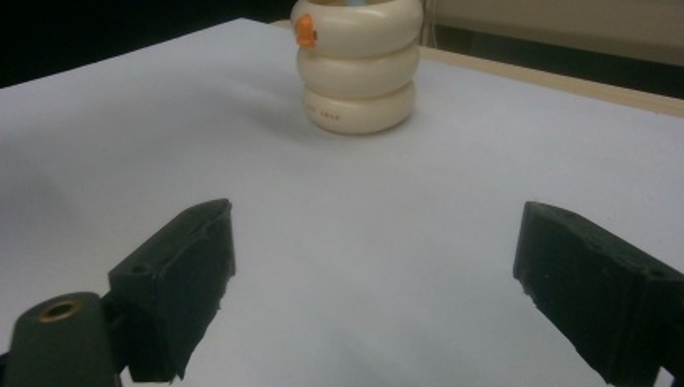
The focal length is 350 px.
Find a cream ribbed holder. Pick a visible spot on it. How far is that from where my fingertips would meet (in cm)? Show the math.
Where the fingertips would meet: pixel (369, 213), depth ≈ 11.2 cm
Cream ribbed holder: pixel (357, 55), depth ≈ 25.6 cm
Ahead = object depth − fingertip depth = 25.6 − 11.2 = 14.4 cm
Right of the fingertips ≈ 0.3 cm
Down from the fingertips ≈ -10.7 cm
Distance = √(ahead² + right² + down²) = √(14.4² + 0.3² + (-10.7)²) = 17.9 cm
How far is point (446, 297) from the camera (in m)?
0.182
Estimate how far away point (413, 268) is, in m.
0.197
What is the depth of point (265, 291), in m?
0.189
